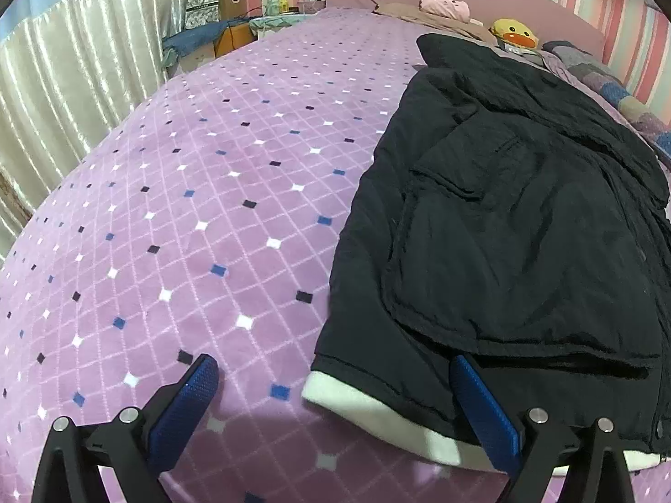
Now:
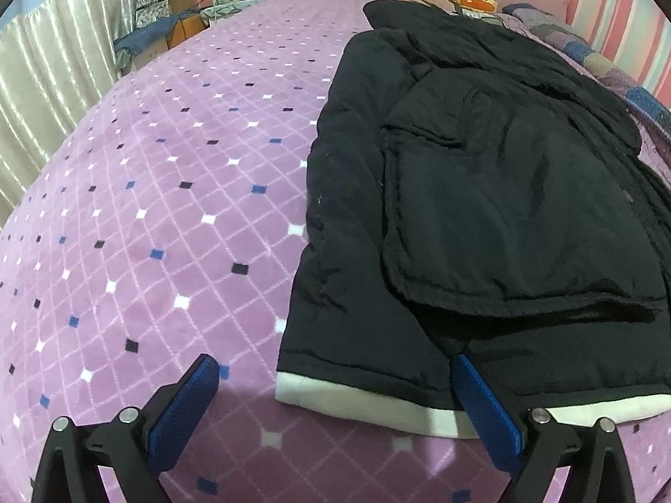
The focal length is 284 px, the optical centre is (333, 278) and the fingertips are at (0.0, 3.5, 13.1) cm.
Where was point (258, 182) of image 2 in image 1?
[323, 213]
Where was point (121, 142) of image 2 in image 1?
[177, 147]
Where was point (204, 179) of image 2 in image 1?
[268, 201]
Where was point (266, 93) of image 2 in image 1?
[327, 120]
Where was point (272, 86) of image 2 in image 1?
[332, 112]
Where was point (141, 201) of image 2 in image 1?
[201, 213]
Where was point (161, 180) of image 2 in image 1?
[224, 195]
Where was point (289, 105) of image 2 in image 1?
[350, 135]
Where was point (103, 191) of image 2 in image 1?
[157, 194]
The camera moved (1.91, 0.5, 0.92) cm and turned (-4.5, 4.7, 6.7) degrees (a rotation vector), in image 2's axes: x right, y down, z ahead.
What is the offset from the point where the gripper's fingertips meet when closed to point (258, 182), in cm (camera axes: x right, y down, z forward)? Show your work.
In image 1: (323, 213)
Lens distortion: too large to triangulate
Depth ≈ 15.8 cm
Right of the camera ≈ -4.4 cm
Down from the camera ≈ -5.7 cm
Offset = (right, down, depth) − fingertips = (-4.4, -5.7, 15.8) − (0.0, 3.5, 13.1) = (-4.4, -9.2, 2.7) cm
If I closed now, would that point be between the fingertips? no
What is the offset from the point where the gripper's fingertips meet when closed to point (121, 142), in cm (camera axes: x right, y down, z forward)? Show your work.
In image 1: (177, 147)
Lens distortion: too large to triangulate
Depth ≈ 18.2 cm
Right of the camera ≈ -19.4 cm
Down from the camera ≈ -12.4 cm
Offset = (right, down, depth) − fingertips = (-19.4, -12.4, 18.2) − (0.0, 3.5, 13.1) = (-19.4, -15.9, 5.1) cm
If I closed now, would that point be between the fingertips? no
